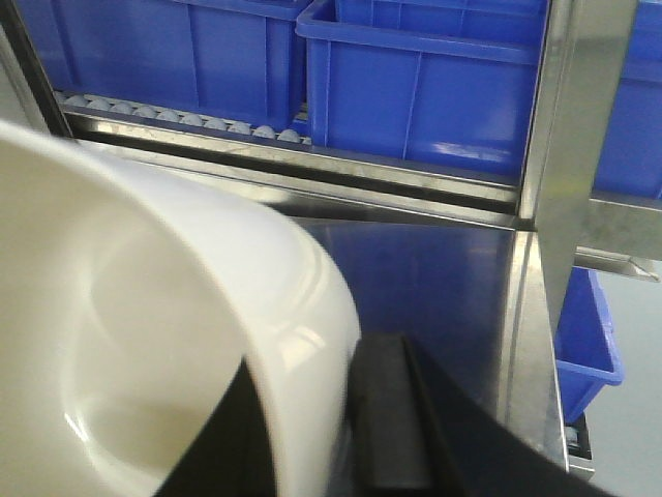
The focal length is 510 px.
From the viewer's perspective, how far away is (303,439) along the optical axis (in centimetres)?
8.4

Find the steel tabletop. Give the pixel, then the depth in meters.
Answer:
(433,279), 0.512 meters

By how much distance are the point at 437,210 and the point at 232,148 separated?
274 millimetres

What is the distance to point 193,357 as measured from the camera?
0.532ft

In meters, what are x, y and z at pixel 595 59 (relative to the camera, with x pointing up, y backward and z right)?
(0.151, -0.452, 0.233)

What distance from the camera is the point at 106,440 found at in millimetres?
162

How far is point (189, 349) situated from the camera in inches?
6.38

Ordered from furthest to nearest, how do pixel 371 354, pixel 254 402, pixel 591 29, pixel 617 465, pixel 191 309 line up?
pixel 617 465, pixel 591 29, pixel 191 309, pixel 371 354, pixel 254 402

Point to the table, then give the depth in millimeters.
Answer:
[530,357], 428 millimeters

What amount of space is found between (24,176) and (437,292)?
16.21 inches

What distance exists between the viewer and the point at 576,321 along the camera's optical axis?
43.20 inches

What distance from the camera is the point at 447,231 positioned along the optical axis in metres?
0.570

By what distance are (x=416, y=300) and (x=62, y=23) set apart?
615mm

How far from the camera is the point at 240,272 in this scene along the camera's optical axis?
91 mm

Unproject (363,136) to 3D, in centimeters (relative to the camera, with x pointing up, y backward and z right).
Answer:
(12.2, -65.0, 4.4)

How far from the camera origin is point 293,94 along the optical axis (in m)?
0.717

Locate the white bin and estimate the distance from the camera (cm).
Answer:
(136,311), 16.2 cm

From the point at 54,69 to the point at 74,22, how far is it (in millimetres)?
87

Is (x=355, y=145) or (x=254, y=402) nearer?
(x=254, y=402)
